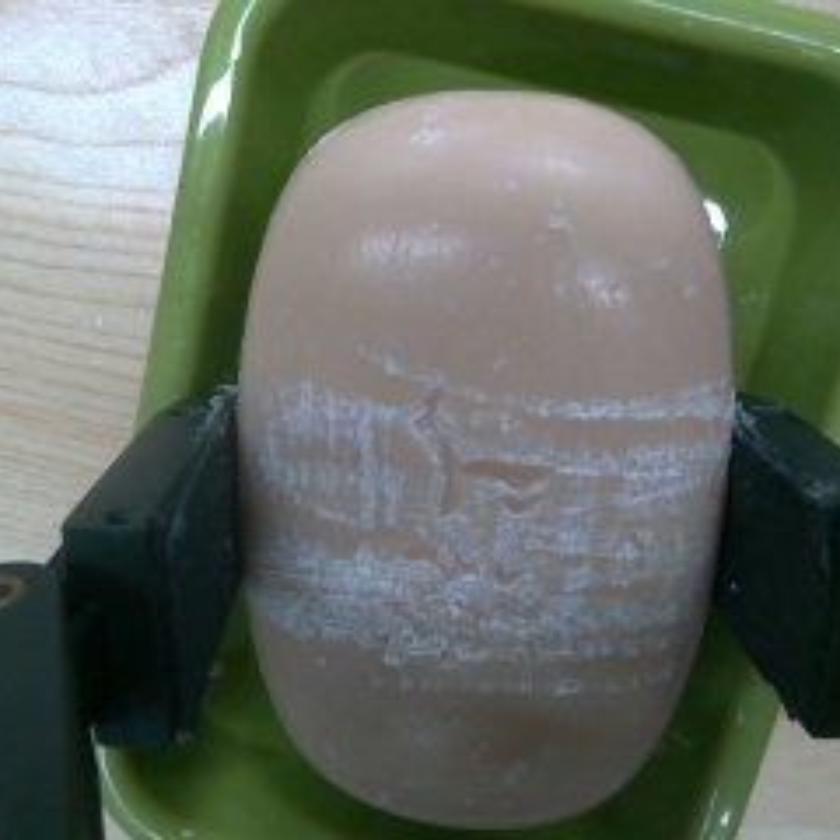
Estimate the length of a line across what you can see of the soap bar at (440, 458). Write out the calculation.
Physical size ~ 5.2 cm
Edge pixels: (239, 458), (726, 458)
Size in pixels = 726 - 239 = 487 px
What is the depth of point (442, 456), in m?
0.07
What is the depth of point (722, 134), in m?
0.11
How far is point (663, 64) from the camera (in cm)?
10.1
